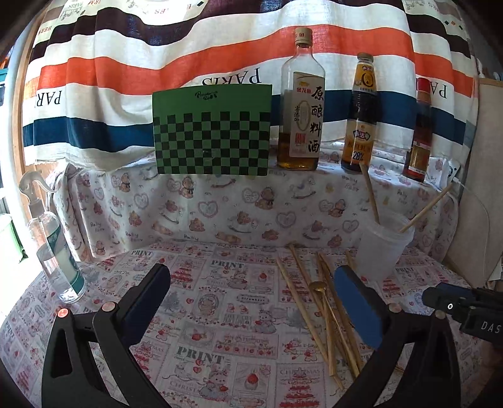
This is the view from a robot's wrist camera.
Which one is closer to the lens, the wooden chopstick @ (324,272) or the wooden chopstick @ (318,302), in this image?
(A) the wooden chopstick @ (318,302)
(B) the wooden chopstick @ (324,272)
(A) the wooden chopstick @ (318,302)
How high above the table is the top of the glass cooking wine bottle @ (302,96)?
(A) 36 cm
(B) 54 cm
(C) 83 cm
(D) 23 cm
(A) 36 cm
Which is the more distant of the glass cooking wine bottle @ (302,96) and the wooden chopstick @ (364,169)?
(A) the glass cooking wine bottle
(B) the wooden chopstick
(A) the glass cooking wine bottle
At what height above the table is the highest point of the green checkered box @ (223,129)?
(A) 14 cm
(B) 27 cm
(B) 27 cm
